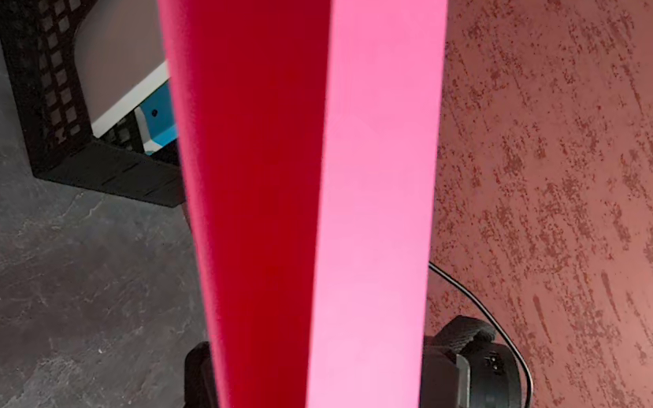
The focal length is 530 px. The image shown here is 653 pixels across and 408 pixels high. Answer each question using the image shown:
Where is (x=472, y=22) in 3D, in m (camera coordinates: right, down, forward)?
(0.194, -0.223, 0.770)

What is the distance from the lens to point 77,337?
0.537 metres

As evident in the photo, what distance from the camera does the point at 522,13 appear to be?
75.3 centimetres

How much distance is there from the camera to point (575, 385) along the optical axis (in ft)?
2.372

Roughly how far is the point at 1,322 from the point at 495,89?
650 millimetres

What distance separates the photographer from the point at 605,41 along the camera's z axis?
72.4 centimetres

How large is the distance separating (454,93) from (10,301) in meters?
0.602

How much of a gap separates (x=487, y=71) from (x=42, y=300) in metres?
0.617

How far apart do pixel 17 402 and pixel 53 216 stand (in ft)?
0.669

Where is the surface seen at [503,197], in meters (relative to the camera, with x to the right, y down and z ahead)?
(0.241, -0.003, 0.754)

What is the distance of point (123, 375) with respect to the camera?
0.573m

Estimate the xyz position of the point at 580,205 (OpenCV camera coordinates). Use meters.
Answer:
(0.333, 0.008, 0.727)

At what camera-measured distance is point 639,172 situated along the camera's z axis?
0.709 metres

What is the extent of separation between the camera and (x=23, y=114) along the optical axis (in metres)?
0.592

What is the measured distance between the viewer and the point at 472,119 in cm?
76.8

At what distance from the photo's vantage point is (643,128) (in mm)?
710

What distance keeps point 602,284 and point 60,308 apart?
0.669 metres
